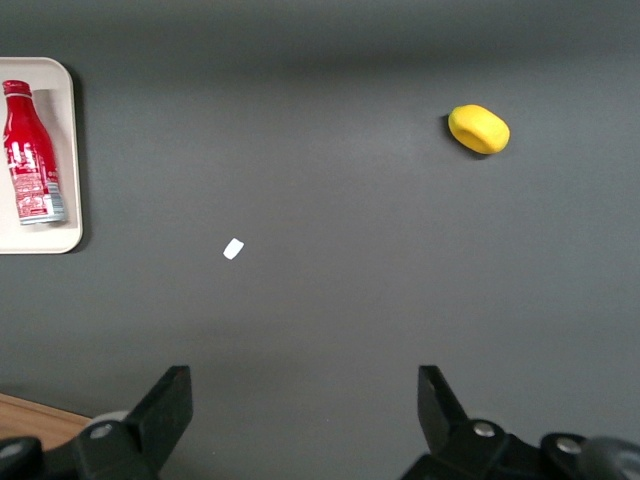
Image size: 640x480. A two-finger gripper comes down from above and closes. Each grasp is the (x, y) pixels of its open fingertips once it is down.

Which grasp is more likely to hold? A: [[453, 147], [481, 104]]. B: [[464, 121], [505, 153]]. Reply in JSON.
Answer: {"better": "A", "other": "finger_hits_object"}

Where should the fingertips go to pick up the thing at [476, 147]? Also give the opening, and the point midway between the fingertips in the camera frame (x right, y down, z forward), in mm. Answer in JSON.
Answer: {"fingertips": [[460, 153], [494, 112]], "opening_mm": 76, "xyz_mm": [216, -152, 541]}

